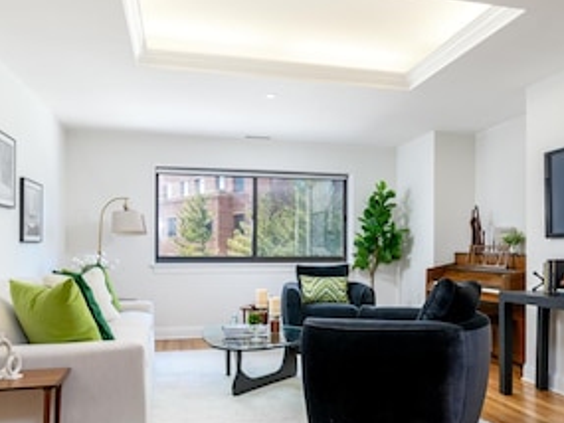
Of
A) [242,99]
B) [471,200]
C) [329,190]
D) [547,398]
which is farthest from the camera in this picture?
[329,190]

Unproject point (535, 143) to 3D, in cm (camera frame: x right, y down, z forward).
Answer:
(205, -55, 445)

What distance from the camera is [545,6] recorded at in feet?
10.1

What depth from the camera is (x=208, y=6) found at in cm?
405

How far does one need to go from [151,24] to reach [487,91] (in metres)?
2.70

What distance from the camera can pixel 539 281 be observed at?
171 inches

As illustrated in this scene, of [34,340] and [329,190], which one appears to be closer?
[34,340]

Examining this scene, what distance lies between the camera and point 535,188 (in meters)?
4.45

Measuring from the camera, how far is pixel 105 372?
118 inches

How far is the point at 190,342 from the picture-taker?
644 cm

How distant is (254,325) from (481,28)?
273cm

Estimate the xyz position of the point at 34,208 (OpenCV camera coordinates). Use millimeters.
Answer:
(-2084, -5, 5210)

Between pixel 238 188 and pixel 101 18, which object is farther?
pixel 238 188

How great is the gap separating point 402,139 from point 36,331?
190 inches

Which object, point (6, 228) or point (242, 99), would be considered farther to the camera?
point (242, 99)

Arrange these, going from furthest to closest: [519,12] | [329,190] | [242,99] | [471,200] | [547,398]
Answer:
[329,190] > [471,200] > [242,99] > [547,398] > [519,12]

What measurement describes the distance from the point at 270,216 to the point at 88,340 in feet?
13.9

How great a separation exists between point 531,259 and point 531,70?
1.50 m

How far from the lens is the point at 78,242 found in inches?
267

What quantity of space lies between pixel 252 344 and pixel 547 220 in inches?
95.8

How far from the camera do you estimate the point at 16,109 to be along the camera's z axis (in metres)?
4.72

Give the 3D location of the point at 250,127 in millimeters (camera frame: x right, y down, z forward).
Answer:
(-307, -901, 6421)

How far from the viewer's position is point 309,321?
9.87 ft
